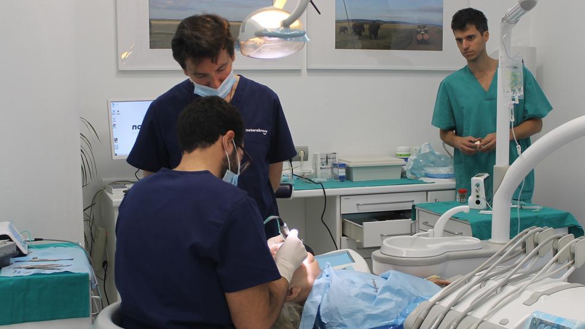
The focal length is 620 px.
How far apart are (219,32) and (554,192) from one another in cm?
294

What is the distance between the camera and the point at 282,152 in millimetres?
2279

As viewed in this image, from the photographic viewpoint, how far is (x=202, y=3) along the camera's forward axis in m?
3.73

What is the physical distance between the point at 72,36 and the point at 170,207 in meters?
1.53

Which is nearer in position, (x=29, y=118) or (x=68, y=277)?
(x=68, y=277)

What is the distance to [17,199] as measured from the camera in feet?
8.38

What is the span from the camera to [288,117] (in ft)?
13.1

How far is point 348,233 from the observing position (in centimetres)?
358

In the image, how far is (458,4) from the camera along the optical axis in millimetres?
4315

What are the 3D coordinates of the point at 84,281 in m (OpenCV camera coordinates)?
(-0.69, 0.39, 2.05)

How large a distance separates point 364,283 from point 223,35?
0.91 metres

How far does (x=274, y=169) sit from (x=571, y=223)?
149 cm

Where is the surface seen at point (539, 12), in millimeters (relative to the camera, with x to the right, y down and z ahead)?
(1676, -1033, 4177)

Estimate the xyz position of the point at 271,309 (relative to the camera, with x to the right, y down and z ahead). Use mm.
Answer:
(-49, 342, 1448)

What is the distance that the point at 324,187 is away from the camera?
3.57m

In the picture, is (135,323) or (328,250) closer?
(135,323)

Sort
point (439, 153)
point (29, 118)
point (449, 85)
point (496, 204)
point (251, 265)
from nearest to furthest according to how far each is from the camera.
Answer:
point (251, 265)
point (496, 204)
point (29, 118)
point (449, 85)
point (439, 153)

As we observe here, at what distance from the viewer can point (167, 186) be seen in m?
1.43

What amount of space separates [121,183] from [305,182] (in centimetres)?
108

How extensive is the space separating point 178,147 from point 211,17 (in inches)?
17.8

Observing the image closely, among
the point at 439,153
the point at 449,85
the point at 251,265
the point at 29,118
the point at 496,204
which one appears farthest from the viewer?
the point at 439,153

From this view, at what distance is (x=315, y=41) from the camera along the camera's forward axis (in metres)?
3.99

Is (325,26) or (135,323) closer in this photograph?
(135,323)
